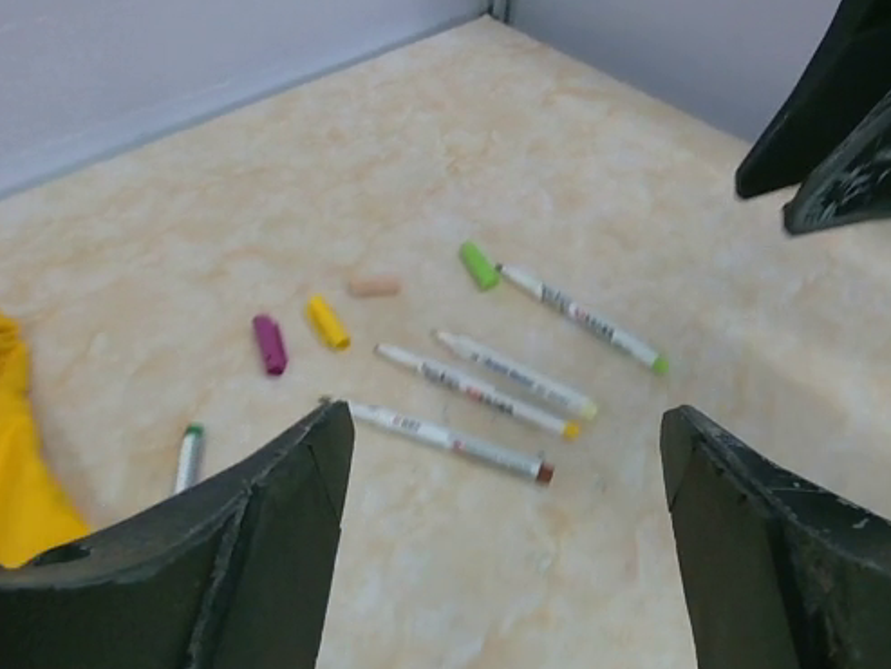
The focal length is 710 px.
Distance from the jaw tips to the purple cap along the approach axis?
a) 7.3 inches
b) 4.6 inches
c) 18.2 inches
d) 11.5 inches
a
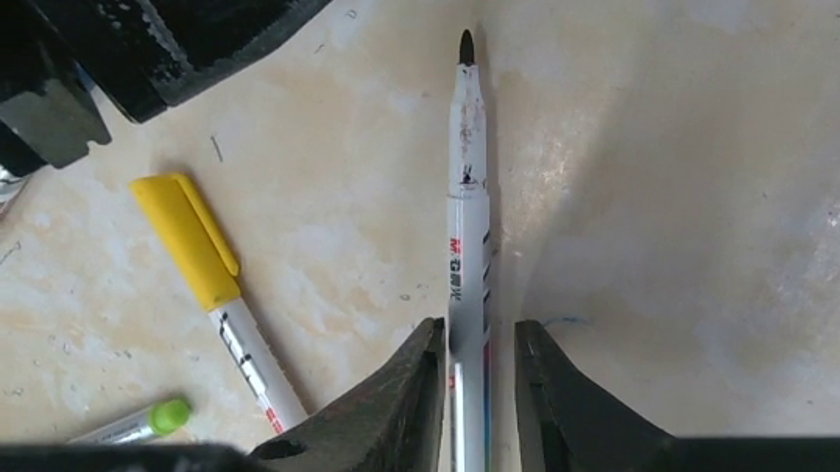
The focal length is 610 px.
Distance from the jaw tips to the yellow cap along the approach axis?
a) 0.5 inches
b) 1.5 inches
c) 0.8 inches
b
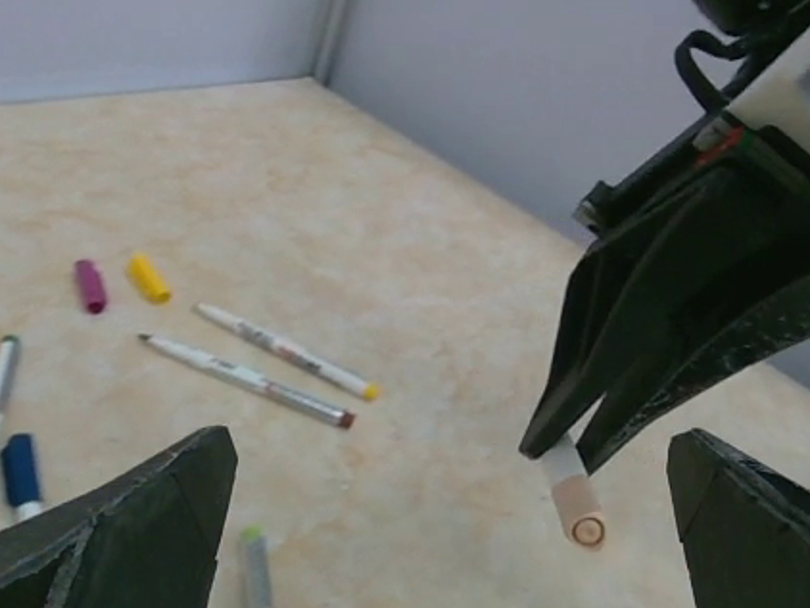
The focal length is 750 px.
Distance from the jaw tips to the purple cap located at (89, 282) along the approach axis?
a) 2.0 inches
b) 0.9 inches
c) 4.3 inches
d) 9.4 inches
d
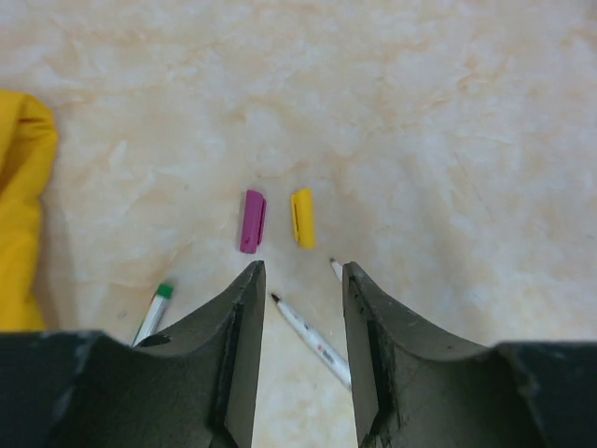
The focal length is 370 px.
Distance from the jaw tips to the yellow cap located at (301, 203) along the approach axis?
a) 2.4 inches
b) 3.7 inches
b
